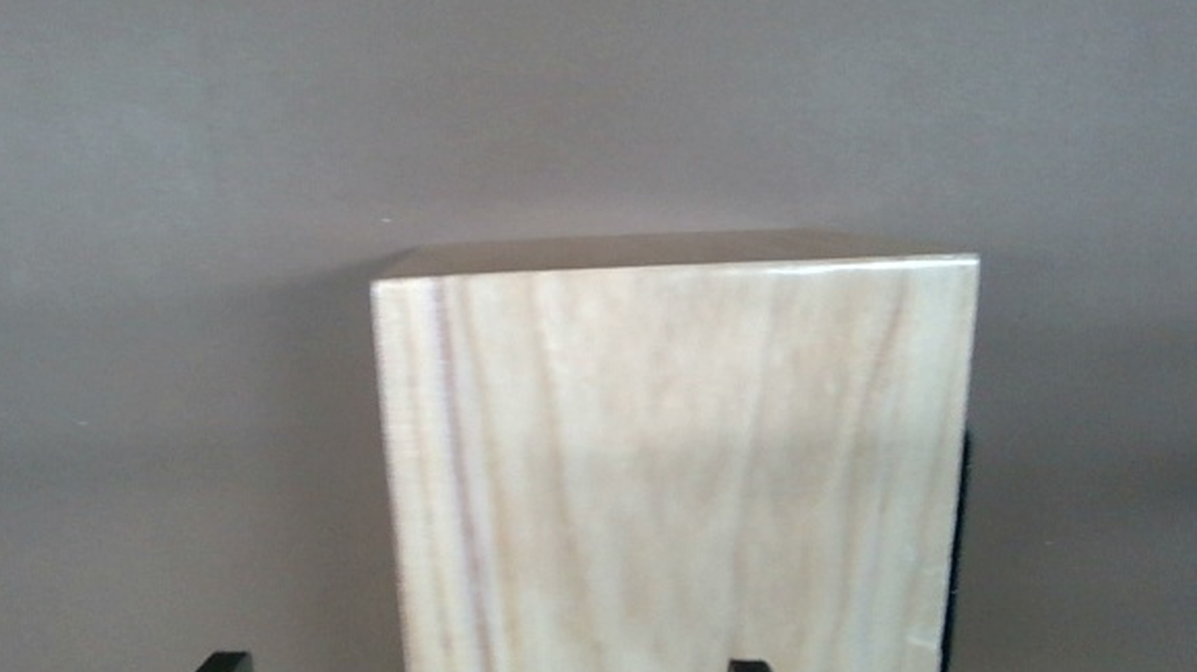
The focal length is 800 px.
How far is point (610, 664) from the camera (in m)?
0.383
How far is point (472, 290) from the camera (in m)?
0.335
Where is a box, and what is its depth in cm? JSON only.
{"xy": [670, 557], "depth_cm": 36.9}
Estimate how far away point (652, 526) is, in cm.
36.5
